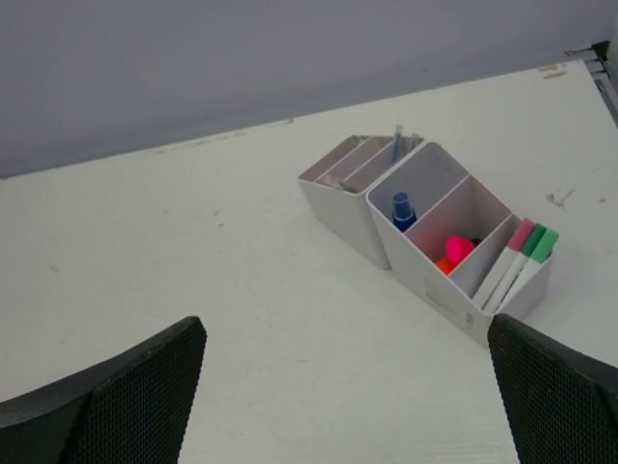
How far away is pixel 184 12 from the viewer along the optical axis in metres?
0.71

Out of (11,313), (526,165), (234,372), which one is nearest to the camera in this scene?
(234,372)

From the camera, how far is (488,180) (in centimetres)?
59.2

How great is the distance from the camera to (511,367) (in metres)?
0.12

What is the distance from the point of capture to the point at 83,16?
727mm

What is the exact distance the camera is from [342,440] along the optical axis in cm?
45.0

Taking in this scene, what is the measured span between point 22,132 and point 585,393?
3.324ft

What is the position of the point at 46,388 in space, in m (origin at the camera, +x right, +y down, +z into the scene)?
(-0.051, 0.030, 0.096)

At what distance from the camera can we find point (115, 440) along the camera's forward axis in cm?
9.5

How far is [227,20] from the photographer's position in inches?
28.12

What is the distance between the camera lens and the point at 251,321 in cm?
57.1

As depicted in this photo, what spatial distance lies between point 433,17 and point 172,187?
465 mm

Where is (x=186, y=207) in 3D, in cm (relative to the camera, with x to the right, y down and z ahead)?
(-18.0, -3.6, 73.8)

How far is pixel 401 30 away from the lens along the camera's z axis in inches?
27.85

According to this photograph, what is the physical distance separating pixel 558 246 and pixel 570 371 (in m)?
0.47

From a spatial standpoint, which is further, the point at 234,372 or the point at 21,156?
the point at 21,156

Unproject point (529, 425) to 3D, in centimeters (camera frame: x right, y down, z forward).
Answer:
(5.3, 4.7, 11.0)

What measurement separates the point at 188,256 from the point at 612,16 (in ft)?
2.25

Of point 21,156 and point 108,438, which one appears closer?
point 108,438

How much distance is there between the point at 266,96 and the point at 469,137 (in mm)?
342

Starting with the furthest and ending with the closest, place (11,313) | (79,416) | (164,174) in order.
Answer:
(164,174) > (11,313) > (79,416)

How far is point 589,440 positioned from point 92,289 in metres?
0.70
